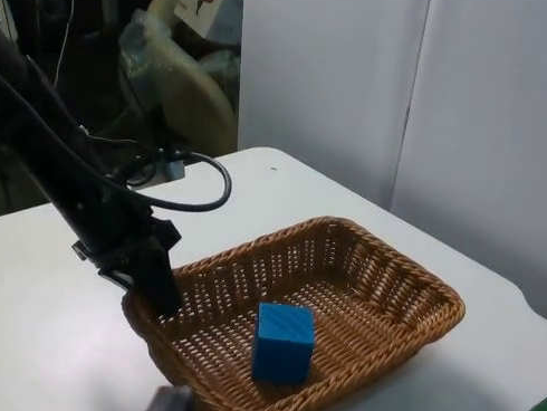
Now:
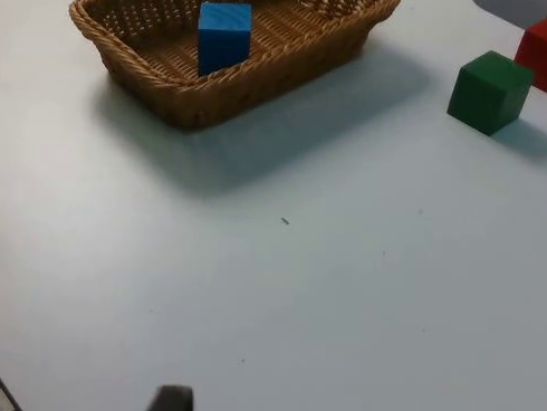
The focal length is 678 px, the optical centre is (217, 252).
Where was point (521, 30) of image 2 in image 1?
out of view
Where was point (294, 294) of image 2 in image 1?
out of view
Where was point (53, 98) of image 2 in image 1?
[99, 401]
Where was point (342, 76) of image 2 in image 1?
[401, 384]
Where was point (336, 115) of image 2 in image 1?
out of view
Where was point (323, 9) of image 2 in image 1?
[375, 300]
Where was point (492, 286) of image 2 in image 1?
out of view
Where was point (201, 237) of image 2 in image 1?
out of view
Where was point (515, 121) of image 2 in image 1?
out of view
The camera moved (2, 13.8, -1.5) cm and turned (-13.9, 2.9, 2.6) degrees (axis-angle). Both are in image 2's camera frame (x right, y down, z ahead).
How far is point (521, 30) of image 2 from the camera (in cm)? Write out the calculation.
Same point in image 1: out of view, so can't triangulate
Estimated depth ≈ 78.2 cm
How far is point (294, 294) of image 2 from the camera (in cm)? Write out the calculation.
Same point in image 1: out of view, so can't triangulate
Estimated depth ≈ 50.6 cm
